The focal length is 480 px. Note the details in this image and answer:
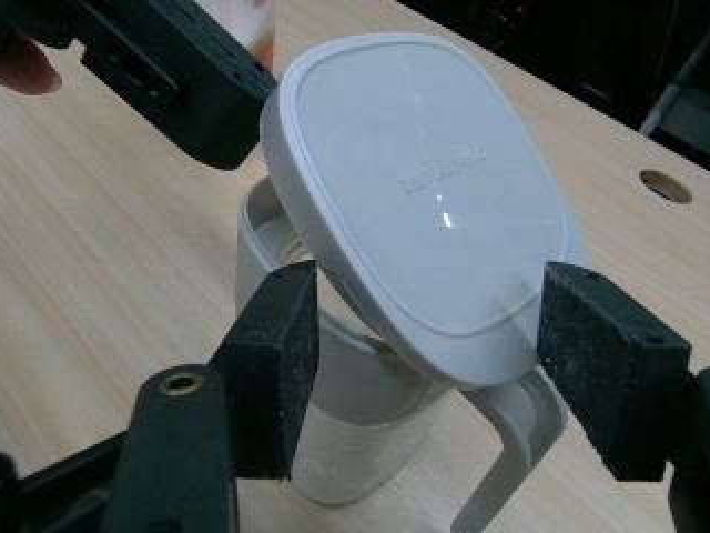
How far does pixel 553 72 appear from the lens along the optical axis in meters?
1.714

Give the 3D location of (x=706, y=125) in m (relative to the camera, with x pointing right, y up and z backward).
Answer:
(1.063, 0.427, -1.378)

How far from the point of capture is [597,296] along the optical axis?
0.076m

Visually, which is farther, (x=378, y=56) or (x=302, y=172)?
(x=378, y=56)

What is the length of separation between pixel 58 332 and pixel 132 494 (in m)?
0.197

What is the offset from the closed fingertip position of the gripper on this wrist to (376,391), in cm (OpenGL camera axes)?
(-1.1, -2.4, -0.6)

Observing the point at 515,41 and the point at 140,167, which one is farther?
the point at 515,41

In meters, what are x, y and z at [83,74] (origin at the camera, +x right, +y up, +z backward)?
(-0.195, 0.138, -0.359)

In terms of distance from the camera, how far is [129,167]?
29.7 centimetres

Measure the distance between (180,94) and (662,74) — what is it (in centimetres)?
191.3

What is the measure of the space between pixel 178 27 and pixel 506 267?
8.5 centimetres

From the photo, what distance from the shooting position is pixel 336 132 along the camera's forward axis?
0.096 meters

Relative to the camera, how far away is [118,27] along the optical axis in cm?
10.3

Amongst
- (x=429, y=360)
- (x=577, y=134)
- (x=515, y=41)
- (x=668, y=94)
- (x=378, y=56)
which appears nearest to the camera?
(x=429, y=360)

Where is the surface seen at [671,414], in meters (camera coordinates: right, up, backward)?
(0.043, -0.020, -0.063)

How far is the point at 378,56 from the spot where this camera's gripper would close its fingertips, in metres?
0.059

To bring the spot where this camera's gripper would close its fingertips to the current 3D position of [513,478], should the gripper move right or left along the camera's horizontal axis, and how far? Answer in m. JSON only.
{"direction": "right", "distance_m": 0.022}

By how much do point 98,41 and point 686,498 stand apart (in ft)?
0.428

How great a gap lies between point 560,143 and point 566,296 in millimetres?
398

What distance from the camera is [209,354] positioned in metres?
0.219

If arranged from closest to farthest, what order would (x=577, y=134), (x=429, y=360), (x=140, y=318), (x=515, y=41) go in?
(x=429, y=360) → (x=140, y=318) → (x=577, y=134) → (x=515, y=41)

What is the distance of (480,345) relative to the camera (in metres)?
0.092

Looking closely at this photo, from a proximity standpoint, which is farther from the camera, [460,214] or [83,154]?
[83,154]

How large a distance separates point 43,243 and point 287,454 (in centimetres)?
22.9

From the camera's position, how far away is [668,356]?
2.45 inches

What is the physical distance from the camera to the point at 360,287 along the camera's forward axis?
0.086 meters

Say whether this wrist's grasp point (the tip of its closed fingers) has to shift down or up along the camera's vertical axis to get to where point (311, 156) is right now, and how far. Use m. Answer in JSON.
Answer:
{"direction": "up", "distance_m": 0.027}
